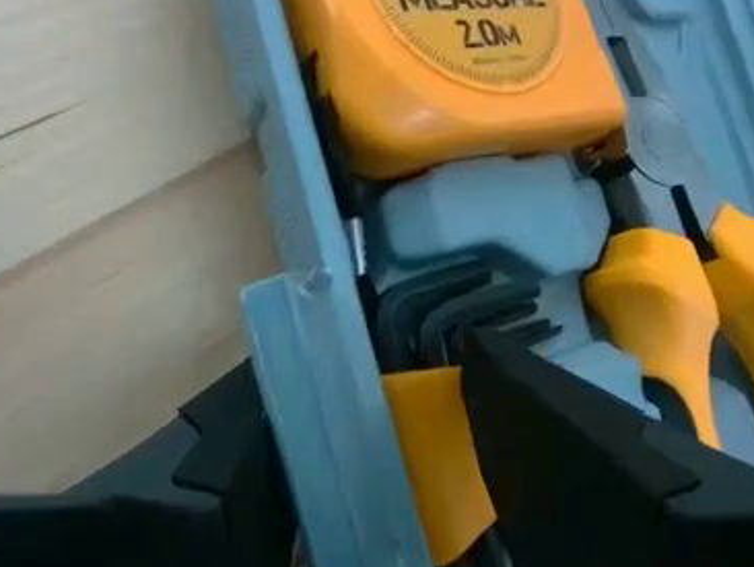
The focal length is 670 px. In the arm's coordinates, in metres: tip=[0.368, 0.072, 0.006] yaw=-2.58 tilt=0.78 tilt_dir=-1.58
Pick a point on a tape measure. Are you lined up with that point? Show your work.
Tape measure: pixel (458, 19)
Where the gripper would land if it went straight down: (401, 359)
Error right in the image ≈ -0.005 m, ignoring height (the point only appears right of the landing spot because of the viewpoint)
Error up in the image ≈ 0.047 m
Image right, in the arm's axes = (cos(yaw), sin(yaw)) = (cos(-2.58), sin(-2.58)) = (-0.846, -0.533)
Image up, in the arm's axes = (-sin(yaw), cos(yaw)) = (0.533, -0.846)
Move = error right · image right + error up · image up = -0.005 · (-0.846, -0.533) + 0.047 · (0.533, -0.846) = (0.029, -0.037) m
Target = tip + move = (0.368, 0.072) + (0.029, -0.037) = (0.397, 0.035) m
Distance to move = √(0.029² + (-0.037)²) = 0.047 m
Lined up (within 0.02 m)? 0.047 ≥ 0.02, so no
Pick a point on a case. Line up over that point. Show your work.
Case: pixel (291, 361)
Where the gripper would land if it went straight down: (401, 359)
Error right in the image ≈ -0.027 m
Error up in the image ≈ -0.003 m
Image right, in the arm's axes = (cos(yaw), sin(yaw)) = (cos(-2.58), sin(-2.58)) = (-0.846, -0.533)
Image up, in the arm's axes = (-sin(yaw), cos(yaw)) = (0.533, -0.846)
Move = error right · image right + error up · image up = -0.027 · (-0.846, -0.533) + (-0.003) · (0.533, -0.846) = (0.021, 0.017) m
Target = tip + move = (0.368, 0.072) + (0.021, 0.017) = (0.389, 0.089) m
Distance to move = √(0.021² + 0.017²) = 0.027 m
Lined up to begin with (within 0.02 m)? 0.027 ≥ 0.02, so no
